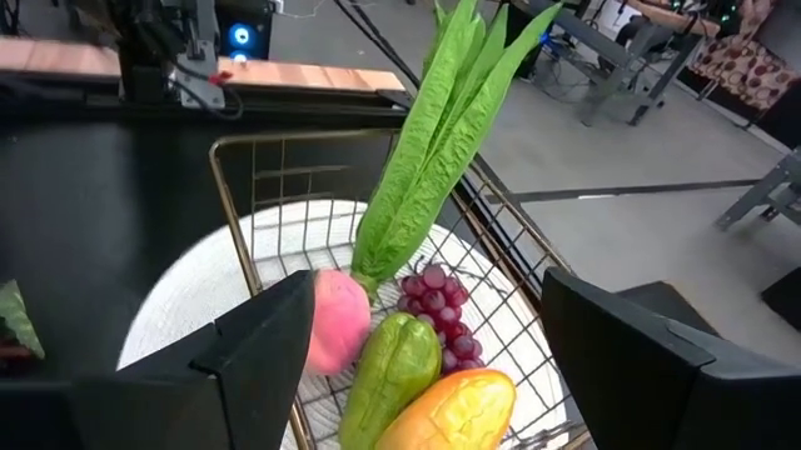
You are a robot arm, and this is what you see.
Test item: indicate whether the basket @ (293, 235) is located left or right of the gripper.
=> left
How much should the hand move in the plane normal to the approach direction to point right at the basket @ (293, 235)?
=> 11.8 cm to the left, then 10.3 cm down
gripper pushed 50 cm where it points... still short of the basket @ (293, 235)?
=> nope
